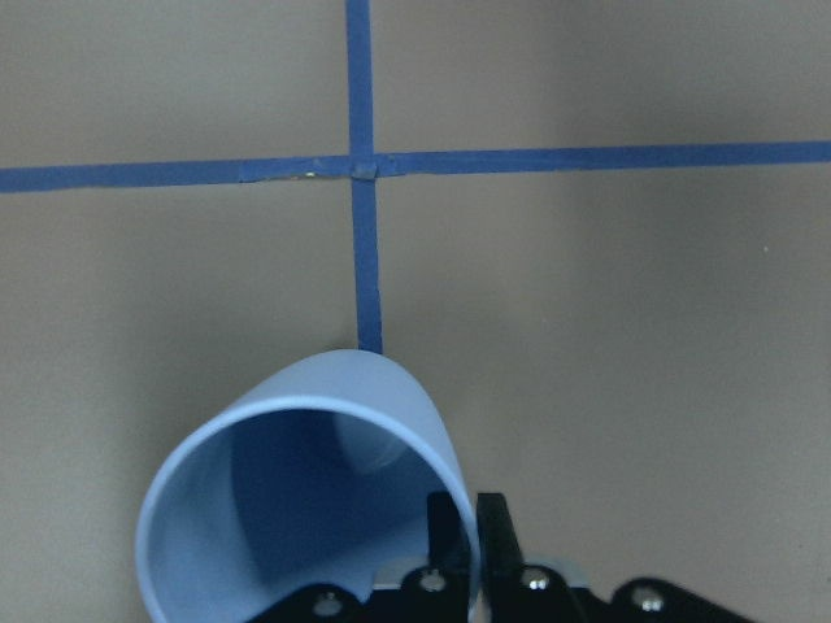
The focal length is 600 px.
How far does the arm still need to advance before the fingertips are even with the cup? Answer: ~55 millimeters
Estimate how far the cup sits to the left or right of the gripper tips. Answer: 55 millimeters to the left
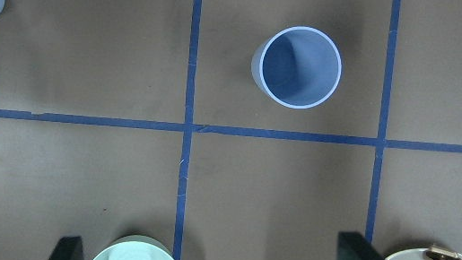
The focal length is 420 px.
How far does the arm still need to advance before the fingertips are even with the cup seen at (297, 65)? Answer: ~340 millimeters
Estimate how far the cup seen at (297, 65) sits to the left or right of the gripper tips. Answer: 129 millimeters to the right
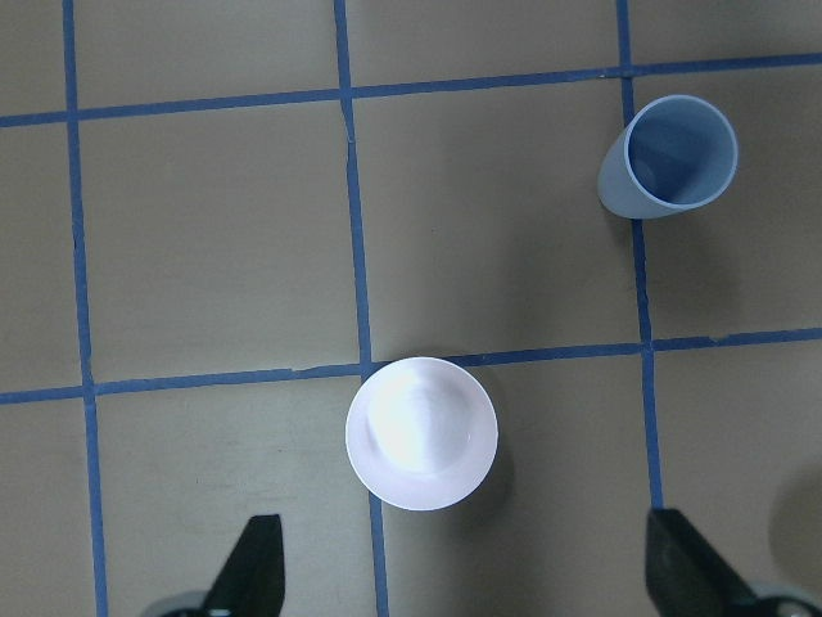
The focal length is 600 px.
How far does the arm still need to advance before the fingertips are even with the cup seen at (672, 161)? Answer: ~333 millimeters
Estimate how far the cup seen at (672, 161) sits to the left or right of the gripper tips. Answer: 190 millimeters to the right
